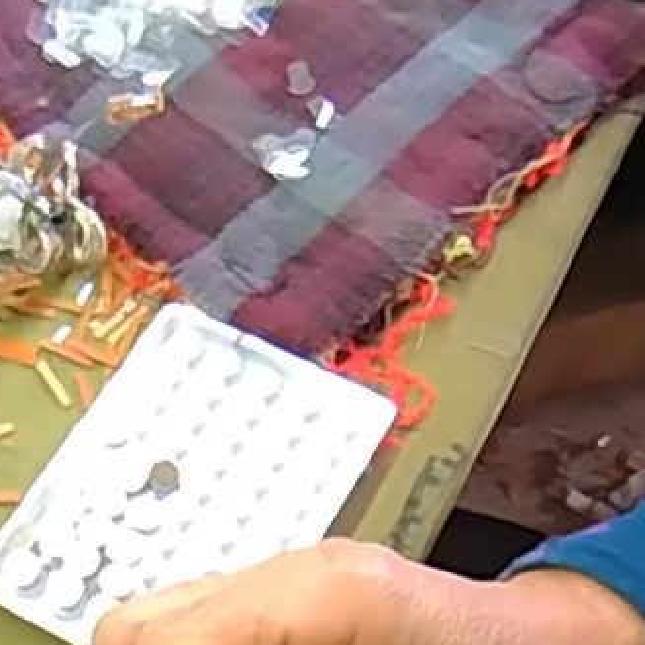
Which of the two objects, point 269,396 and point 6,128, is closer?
point 269,396

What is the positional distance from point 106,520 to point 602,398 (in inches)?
39.79

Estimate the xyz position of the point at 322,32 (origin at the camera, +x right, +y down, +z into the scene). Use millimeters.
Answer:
(-2, -120, 499)

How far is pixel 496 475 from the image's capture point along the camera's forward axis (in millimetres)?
1260

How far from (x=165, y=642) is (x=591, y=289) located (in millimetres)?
1159

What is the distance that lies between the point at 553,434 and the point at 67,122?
922 millimetres

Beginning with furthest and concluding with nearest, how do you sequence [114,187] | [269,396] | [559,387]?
[559,387]
[114,187]
[269,396]

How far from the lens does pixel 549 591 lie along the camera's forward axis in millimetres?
296

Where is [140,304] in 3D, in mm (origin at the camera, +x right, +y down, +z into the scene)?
(-70, -7, 434)

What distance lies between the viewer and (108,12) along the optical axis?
1.619ft

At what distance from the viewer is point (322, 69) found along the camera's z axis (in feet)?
1.59

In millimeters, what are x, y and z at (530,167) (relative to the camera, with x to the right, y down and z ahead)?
(78, -58, 466)

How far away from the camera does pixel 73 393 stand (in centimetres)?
41.0

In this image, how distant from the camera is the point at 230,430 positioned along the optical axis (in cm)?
39.5

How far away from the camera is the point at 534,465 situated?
1269 millimetres

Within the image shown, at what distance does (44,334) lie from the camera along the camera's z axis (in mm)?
423

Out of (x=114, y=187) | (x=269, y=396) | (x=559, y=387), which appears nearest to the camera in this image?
(x=269, y=396)

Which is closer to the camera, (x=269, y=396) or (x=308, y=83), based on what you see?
(x=269, y=396)

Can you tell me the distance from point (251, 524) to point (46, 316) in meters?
0.12

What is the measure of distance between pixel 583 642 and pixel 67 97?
306 mm

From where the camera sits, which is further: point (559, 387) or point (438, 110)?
point (559, 387)

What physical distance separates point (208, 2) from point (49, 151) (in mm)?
107

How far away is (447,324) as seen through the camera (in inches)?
17.00
